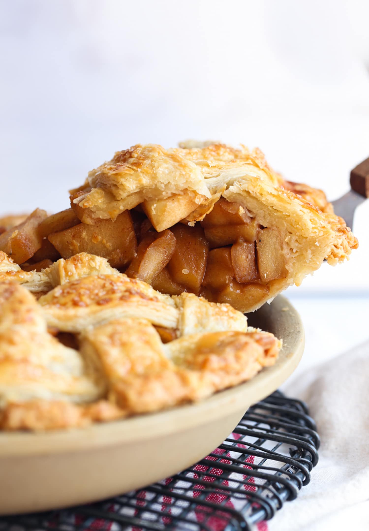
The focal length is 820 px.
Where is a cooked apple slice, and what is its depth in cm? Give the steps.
Position in the image: (99, 240)
Edges: (50, 241), (135, 239)
Apparent span = √((135 - 50)² + (241 - 239)²) = 85 px
True span ≈ 3.4 cm
Distance = focal length × true span / apparent span = 820 × 3.4 / 85 = 32.8 cm
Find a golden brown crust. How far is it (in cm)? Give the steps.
Position in the image: (235, 183)
Edges: (101, 166), (356, 244)
Apparent span = √((356 - 101)² + (244 - 166)²) = 267 px
True span ≈ 10.5 cm
Distance = focal length × true span / apparent span = 820 × 10.5 / 267 = 32.2 cm
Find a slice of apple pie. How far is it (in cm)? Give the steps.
Position in the image: (210, 221)
Edges: (72, 195), (357, 246)
Apparent span = √((357 - 72)² + (246 - 195)²) = 290 px
True span ≈ 11.6 cm
Distance = focal length × true span / apparent span = 820 × 11.6 / 290 = 32.8 cm
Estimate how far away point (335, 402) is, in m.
0.379
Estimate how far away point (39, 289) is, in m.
0.311
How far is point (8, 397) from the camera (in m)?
0.241
